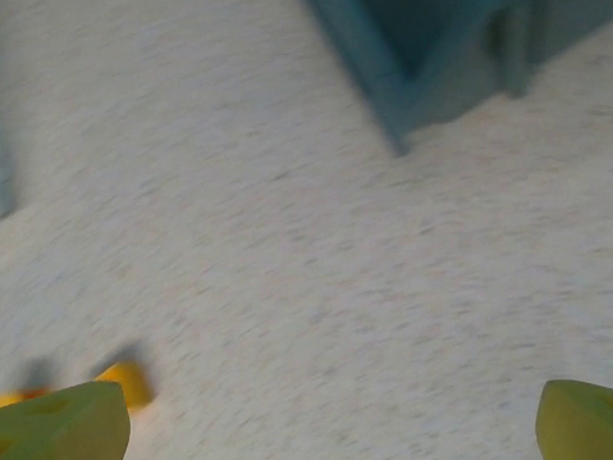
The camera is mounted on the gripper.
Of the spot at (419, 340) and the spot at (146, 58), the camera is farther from the spot at (146, 58).
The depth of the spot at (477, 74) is 25 centimeters.
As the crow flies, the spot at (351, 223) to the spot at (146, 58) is 22 centimeters.
